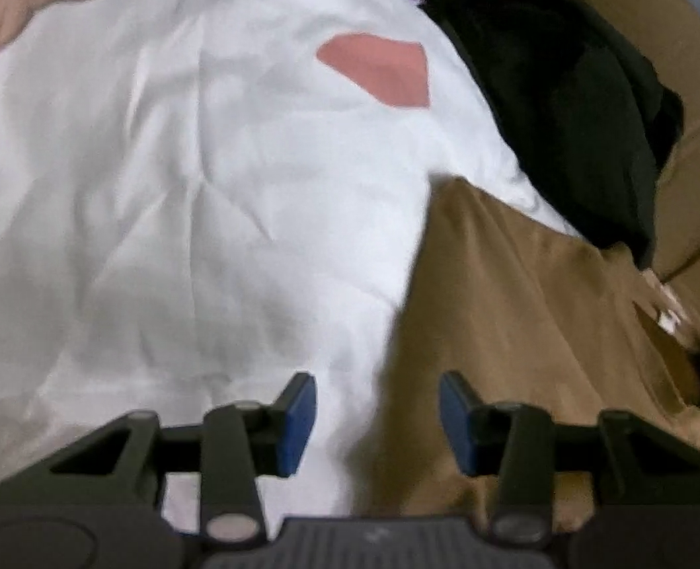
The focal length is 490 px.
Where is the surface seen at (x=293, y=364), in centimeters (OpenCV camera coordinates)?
(-2.3, 3.3, 19.9)

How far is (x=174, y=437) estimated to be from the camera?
8.8 cm

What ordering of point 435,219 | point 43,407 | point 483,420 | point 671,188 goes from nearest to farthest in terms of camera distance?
1. point 483,420
2. point 43,407
3. point 435,219
4. point 671,188

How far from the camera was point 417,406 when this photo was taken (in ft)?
0.69

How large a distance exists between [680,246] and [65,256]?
0.56 m

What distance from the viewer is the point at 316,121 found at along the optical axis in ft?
0.70

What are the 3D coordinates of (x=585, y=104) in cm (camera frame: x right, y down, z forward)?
(17.5, -13.4, 32.0)

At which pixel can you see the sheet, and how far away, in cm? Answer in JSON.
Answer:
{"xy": [150, 164], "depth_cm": 18.4}

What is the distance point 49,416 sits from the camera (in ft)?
0.48

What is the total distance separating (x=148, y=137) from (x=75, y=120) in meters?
0.03

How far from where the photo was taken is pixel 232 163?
7.72 inches

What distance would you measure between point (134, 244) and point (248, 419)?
11.4 centimetres

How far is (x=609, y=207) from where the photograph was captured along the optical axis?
339 millimetres

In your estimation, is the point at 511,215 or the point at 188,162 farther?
the point at 511,215

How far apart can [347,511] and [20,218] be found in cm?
17.7

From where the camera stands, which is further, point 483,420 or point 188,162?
point 188,162

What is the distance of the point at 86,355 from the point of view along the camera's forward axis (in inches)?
6.39

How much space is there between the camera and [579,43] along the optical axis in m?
0.31
